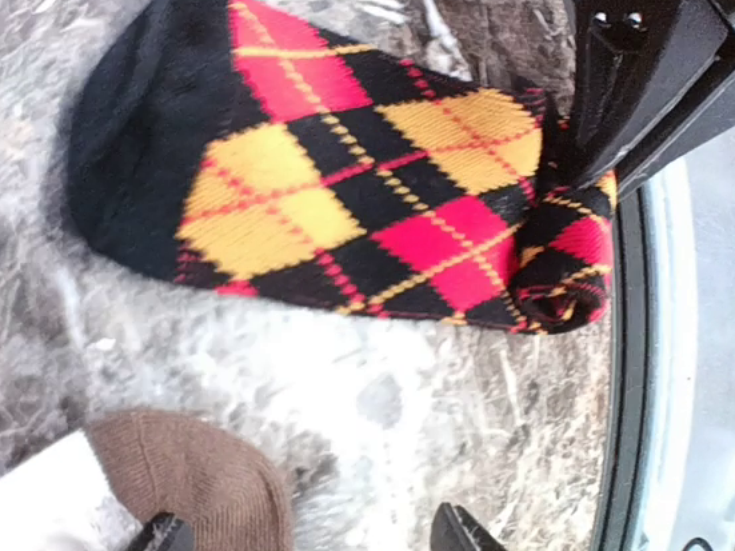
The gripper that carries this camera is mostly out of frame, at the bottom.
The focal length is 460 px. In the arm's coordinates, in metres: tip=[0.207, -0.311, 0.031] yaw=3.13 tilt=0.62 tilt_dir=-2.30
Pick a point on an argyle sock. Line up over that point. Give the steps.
Argyle sock: pixel (258, 155)
Going straight down, the gripper lands at: (287, 509)
Error right in the image ≈ -0.009 m
Error up in the image ≈ 0.084 m
Image right, in the arm's axes = (cos(yaw), sin(yaw)) = (cos(3.13), sin(3.13)) = (-1.000, 0.012)
Image up, in the arm's axes = (-sin(yaw), cos(yaw)) = (-0.012, -1.000)
Move = error right · image right + error up · image up = -0.009 · (-1.000, 0.012) + 0.084 · (-0.012, -1.000) = (0.008, -0.084) m
New position = tip + move = (0.207, -0.311) + (0.008, -0.084) = (0.215, -0.395) m
Distance to move = √(0.008² + (-0.084)²) = 0.084 m
Lined up before the move (within 0.02 m)? 0.084 ≥ 0.02, so no
